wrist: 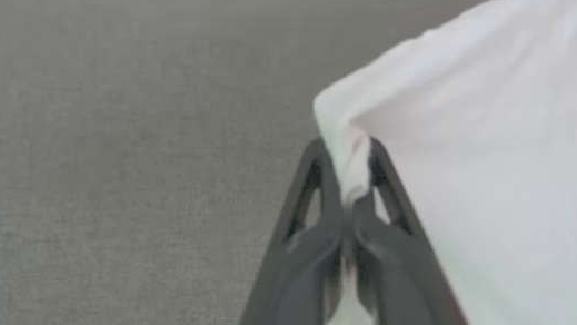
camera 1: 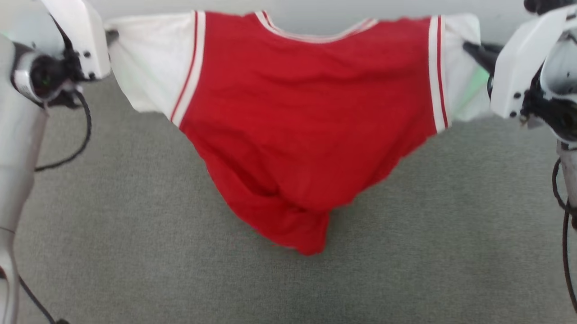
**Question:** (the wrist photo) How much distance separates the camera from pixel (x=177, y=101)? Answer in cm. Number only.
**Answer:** 35.9

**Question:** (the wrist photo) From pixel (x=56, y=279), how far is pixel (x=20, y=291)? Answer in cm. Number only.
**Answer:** 2.0

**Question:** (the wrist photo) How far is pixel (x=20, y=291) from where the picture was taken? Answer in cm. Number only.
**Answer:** 33.1

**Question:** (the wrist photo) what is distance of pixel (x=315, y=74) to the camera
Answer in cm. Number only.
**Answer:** 35.7

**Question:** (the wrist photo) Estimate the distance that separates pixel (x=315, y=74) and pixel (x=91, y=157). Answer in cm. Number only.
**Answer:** 14.7

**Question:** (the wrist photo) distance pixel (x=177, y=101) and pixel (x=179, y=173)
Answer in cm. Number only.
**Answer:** 4.8

